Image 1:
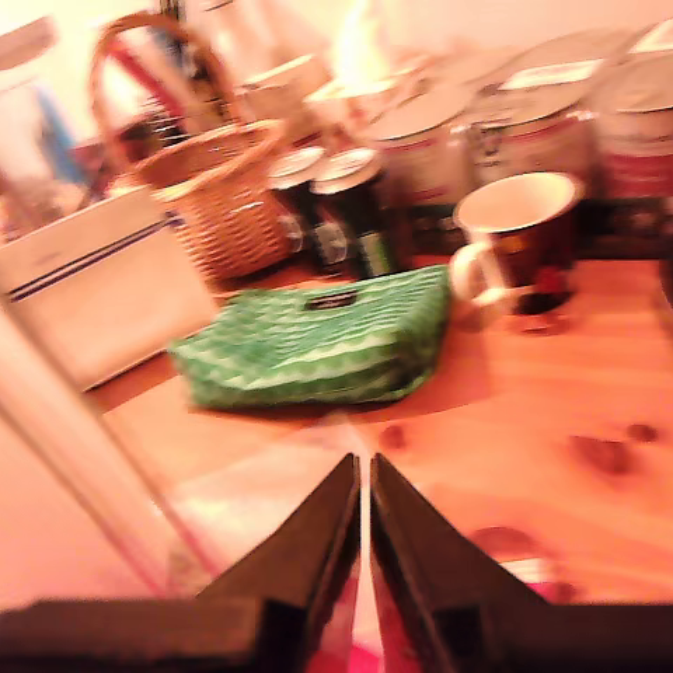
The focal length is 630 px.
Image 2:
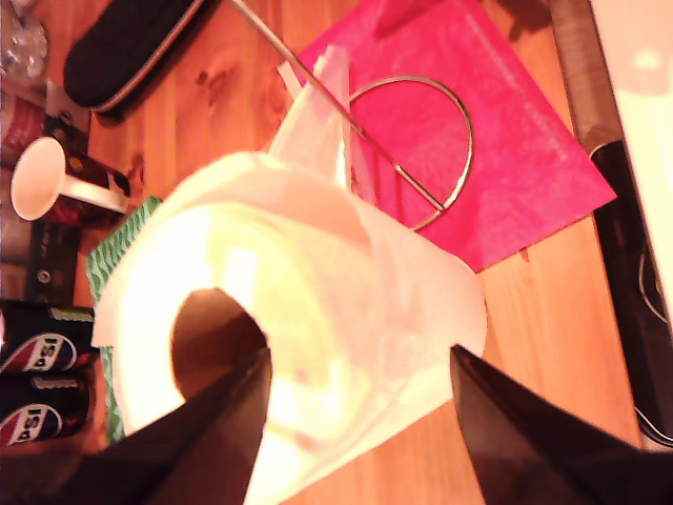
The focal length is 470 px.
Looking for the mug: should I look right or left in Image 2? left
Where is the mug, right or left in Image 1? right
